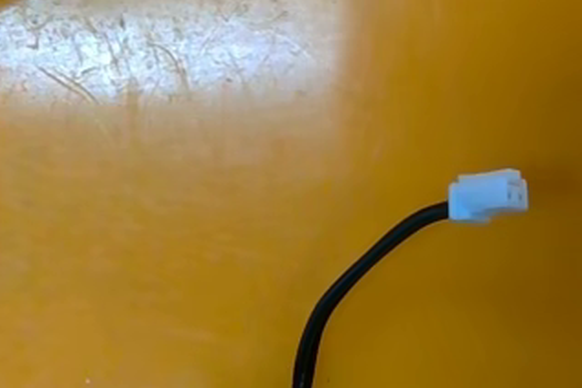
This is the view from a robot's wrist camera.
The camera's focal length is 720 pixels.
The distance between the lens and the white plug @ x=485, y=196 is 10.0 cm.
Measured along its longest side, the white plug @ x=485, y=196 is about 1.1 cm.
